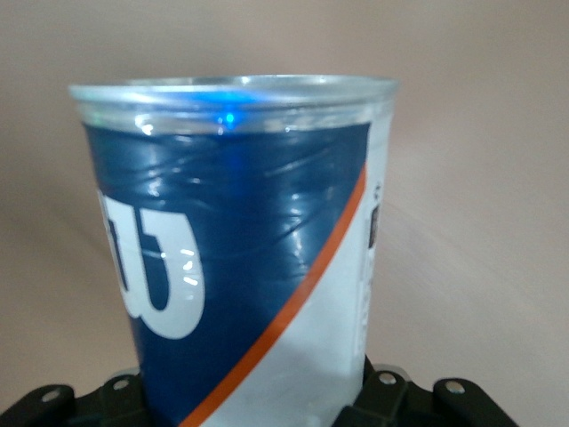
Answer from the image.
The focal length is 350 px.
**Question:** Tell me whether the spot at x=45, y=189 is closer to the camera than the can located at x=241, y=268. Reply YES or NO.
**Answer:** NO

**Question:** Can you tell me which is farther away, the spot at x=515, y=278 or the spot at x=220, y=394?
**Answer:** the spot at x=515, y=278

**Question:** camera to the spot at x=503, y=129 distance pls
**Answer:** 25.3 cm

**Question:** between the spot at x=205, y=206 and the spot at x=400, y=346 which is further from camera
**Answer:** the spot at x=400, y=346

**Question:** depth of the spot at x=137, y=95
**Answer:** 10.7 cm

**Question:** how far is the spot at x=400, y=346 from the can located at x=241, y=268 in real life
**Answer:** 24.0 cm

